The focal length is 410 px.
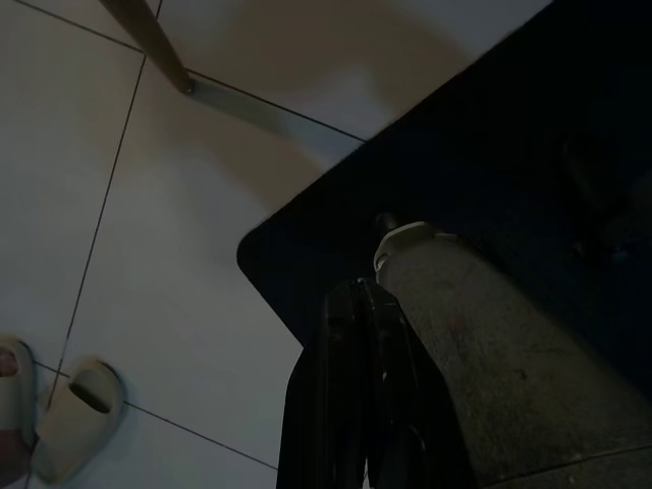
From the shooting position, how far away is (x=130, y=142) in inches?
22.73

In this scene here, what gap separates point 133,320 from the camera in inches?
24.77

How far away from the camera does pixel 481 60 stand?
0.555m

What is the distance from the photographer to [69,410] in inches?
24.32

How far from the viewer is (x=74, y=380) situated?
62.3cm

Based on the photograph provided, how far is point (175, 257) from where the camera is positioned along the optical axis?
0.608 meters

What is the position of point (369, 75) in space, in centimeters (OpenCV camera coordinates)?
(5.7, -22.9, 55.2)

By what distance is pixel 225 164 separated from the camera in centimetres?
57.6

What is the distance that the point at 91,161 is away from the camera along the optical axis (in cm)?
58.7

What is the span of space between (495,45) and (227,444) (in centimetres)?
71.7

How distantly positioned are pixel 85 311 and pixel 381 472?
0.688m

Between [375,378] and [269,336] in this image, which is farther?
[269,336]

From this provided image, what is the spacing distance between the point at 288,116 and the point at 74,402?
1.760ft

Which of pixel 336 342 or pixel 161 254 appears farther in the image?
pixel 161 254

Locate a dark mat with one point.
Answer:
(530, 183)

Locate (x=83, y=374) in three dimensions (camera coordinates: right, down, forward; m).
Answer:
(-0.377, 0.200, 0.623)

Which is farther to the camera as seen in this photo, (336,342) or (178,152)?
(178,152)

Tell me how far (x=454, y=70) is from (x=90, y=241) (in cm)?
58.2
